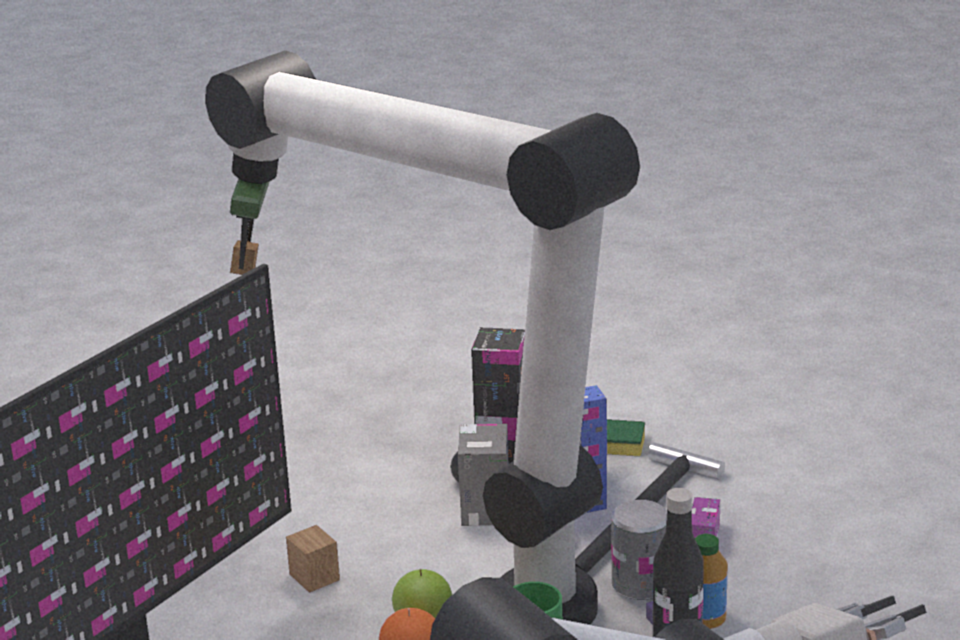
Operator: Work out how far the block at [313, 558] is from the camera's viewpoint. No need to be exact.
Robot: The block at [313, 558] appears at a camera distance of 2.4 meters.
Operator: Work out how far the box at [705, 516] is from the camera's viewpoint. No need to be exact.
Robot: The box at [705, 516] appears at a camera distance of 2.4 meters.
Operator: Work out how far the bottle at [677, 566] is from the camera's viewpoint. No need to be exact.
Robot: The bottle at [677, 566] appears at a camera distance of 2.2 meters.
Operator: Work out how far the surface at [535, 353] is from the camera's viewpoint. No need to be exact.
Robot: The surface at [535, 353] appears at a camera distance of 2.1 meters.
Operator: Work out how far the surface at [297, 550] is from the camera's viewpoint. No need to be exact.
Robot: The surface at [297, 550] appears at a camera distance of 2.4 meters.
